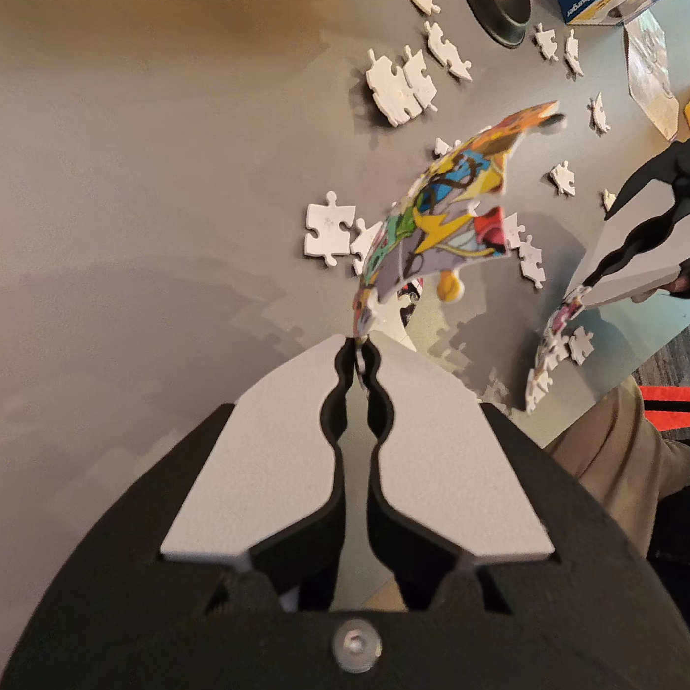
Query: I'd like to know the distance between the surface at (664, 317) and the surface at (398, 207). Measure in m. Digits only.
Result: 0.488
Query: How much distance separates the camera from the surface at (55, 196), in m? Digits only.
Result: 0.146
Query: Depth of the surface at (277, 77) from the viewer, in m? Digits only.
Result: 0.207
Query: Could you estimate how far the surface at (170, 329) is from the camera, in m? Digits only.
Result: 0.158
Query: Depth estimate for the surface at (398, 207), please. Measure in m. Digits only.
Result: 0.112
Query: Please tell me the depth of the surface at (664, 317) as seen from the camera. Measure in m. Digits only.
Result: 0.448
